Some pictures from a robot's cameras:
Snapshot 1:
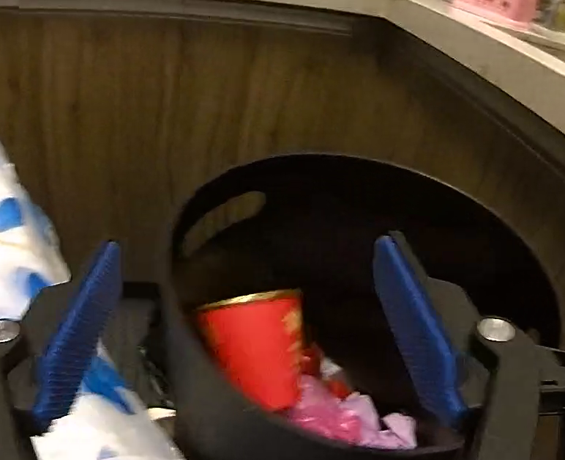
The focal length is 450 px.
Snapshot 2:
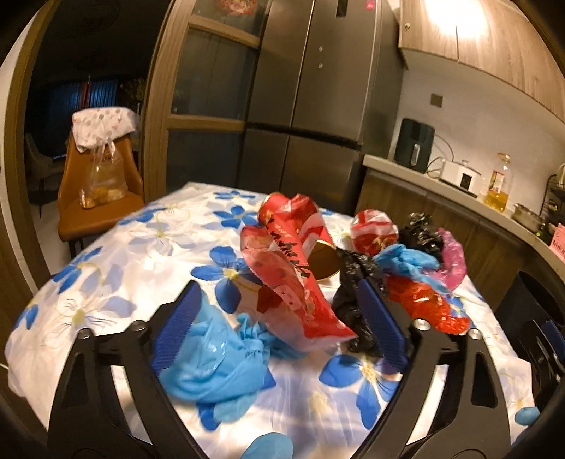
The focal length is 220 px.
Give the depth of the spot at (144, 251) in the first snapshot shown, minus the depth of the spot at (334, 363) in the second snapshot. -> 78.5 centimeters.
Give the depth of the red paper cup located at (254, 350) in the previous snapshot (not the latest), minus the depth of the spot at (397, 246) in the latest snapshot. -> 6.0 centimeters.
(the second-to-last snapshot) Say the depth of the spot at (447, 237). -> 31.8 centimeters.
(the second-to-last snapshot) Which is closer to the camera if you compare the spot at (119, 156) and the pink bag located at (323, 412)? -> The pink bag located at (323, 412).
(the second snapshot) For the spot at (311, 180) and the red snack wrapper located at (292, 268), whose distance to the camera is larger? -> The spot at (311, 180).
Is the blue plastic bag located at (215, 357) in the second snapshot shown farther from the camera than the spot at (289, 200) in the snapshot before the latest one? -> No.
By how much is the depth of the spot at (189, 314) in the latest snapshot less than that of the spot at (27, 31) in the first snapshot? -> 52.0 centimeters.
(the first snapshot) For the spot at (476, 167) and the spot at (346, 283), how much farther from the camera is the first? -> 14.4 centimeters.
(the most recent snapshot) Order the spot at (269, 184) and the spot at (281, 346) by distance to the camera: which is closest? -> The spot at (281, 346).
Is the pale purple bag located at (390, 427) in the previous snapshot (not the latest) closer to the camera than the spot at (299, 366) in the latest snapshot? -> No.
